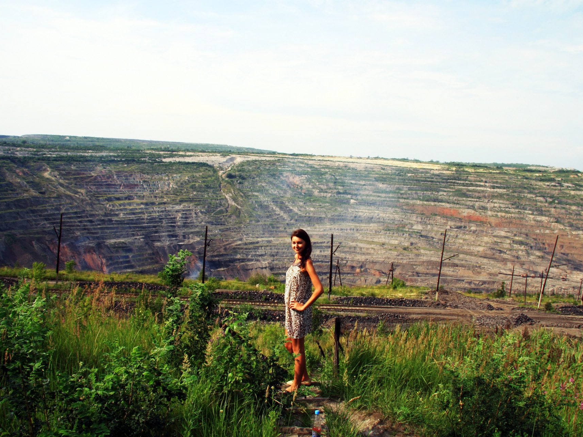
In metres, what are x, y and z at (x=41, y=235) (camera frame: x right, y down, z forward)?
(-27.50, 1.91, 43.39)

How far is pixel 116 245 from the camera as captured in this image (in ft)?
150

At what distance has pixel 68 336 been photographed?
4.25 meters

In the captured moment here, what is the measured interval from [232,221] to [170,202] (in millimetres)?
10958

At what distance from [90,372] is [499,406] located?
364 centimetres

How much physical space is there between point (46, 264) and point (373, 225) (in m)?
42.9

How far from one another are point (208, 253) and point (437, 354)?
43.5 metres

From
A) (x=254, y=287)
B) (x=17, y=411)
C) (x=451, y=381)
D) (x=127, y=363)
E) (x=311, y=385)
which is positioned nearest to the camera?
(x=17, y=411)

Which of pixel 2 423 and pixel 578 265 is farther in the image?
pixel 578 265

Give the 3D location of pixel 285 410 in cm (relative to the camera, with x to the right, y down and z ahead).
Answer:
(-5, 172, 345)

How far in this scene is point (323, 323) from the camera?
14667 millimetres

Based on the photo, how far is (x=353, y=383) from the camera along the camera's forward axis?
428cm

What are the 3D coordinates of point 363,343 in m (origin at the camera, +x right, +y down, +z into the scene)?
(0.97, 1.69, 5.15)

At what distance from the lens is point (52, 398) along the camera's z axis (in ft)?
8.37

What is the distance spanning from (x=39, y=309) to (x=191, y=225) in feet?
168

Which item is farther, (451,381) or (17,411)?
(451,381)

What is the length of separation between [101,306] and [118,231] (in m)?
47.4

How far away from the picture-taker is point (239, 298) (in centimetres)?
1973

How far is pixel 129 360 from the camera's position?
300 cm

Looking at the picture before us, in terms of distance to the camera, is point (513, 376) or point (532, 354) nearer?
point (513, 376)

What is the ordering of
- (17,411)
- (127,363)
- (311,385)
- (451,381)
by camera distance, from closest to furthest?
1. (17,411)
2. (127,363)
3. (451,381)
4. (311,385)

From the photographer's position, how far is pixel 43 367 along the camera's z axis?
267 cm

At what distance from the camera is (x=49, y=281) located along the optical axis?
71.5ft
